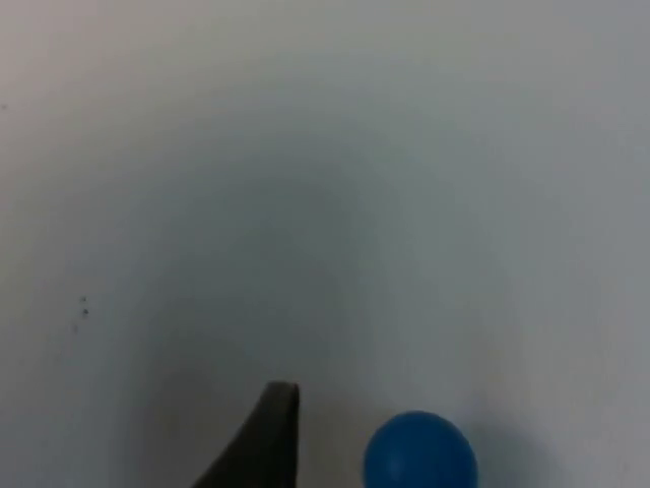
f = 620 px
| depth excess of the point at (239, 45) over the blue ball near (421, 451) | 4.6 in. |
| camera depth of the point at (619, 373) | 11.0 in. |
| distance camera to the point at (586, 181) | 12.6 in. |
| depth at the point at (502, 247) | 11.9 in. |
